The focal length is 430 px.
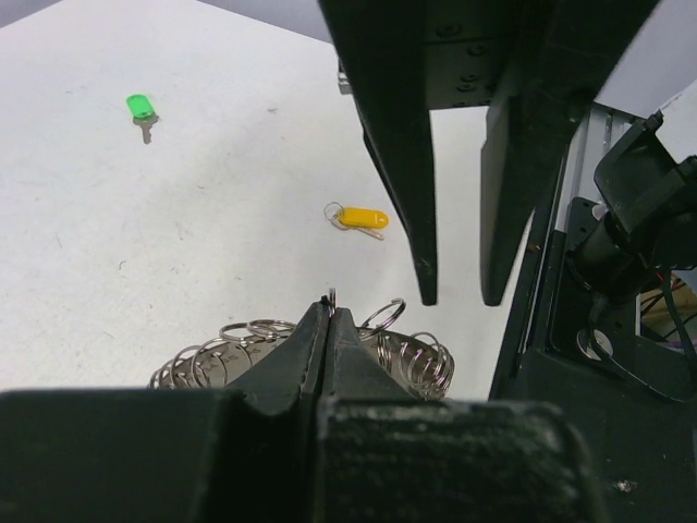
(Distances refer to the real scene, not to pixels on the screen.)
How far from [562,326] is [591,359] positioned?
3.3 cm

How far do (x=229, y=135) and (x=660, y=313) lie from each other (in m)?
0.462

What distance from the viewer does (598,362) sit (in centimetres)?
34.2

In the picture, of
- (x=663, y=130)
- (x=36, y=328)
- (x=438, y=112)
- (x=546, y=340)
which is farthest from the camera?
(x=438, y=112)

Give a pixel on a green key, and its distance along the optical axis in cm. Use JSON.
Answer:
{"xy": [141, 105], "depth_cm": 47.8}

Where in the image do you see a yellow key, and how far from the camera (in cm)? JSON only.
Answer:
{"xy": [361, 219], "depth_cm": 40.8}

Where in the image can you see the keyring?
(413, 354)

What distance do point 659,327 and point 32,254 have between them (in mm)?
552

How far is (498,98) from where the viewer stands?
13.7 cm

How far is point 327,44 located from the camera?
60.4 centimetres

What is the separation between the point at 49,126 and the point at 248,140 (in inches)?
8.24

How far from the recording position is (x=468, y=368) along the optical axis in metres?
0.336

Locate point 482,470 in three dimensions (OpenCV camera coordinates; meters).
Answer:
(0.010, 0.014, 0.030)

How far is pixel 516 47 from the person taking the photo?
11.7cm

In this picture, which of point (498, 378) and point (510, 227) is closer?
point (510, 227)

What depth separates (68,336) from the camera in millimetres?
318

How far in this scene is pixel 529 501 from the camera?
0.095 feet

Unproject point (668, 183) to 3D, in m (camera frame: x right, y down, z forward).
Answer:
(0.209, -0.054, 0.274)

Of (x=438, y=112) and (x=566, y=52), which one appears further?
(x=438, y=112)

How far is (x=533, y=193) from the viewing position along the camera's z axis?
129 mm
